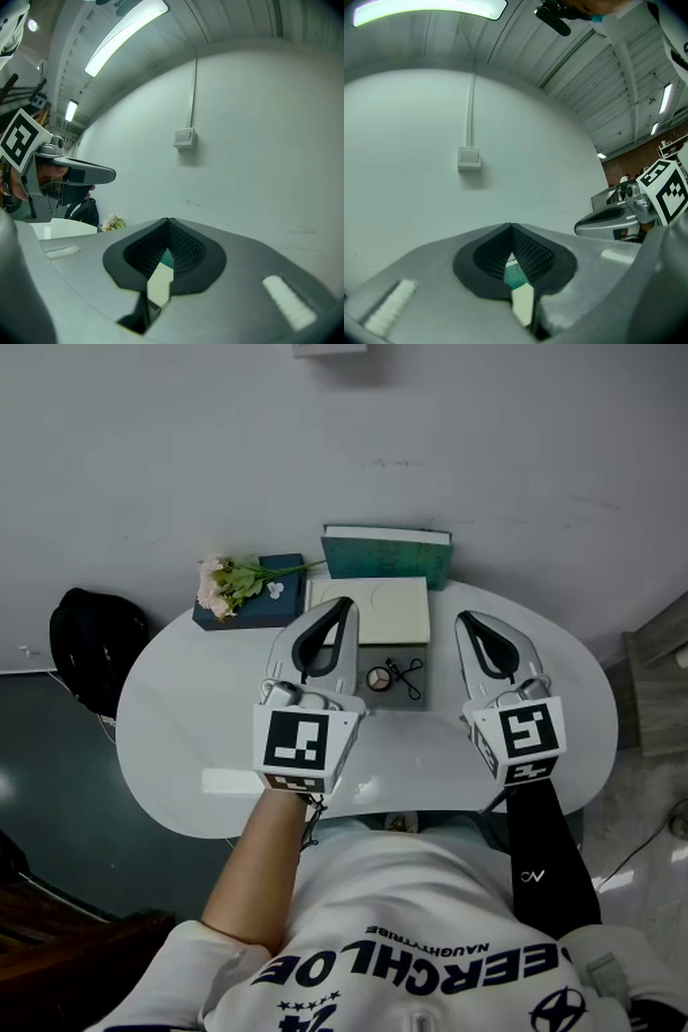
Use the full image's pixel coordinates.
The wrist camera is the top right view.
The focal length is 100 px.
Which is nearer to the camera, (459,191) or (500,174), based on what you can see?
(459,191)

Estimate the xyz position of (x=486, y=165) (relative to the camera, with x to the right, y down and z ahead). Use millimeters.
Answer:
(-123, -27, 418)

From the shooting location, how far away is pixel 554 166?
2.191 ft

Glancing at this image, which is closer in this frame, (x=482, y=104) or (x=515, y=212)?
(x=515, y=212)

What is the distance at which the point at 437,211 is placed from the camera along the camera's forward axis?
26.8 cm

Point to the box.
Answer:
(521, 295)

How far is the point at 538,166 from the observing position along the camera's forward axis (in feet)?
1.904

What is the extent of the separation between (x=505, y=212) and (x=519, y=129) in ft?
1.605

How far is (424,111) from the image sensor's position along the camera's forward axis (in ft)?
1.090

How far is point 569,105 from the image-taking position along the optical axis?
158.2cm

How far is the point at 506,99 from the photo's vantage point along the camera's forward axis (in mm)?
667

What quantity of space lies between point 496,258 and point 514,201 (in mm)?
362

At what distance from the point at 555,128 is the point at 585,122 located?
6.133 feet

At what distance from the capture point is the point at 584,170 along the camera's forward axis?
0.946 m

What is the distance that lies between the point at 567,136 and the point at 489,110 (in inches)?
32.33

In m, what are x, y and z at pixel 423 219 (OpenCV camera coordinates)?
(-0.297, 0.153, 0.234)

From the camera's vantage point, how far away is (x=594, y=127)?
223.1 cm

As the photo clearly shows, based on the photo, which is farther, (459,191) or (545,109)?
(545,109)
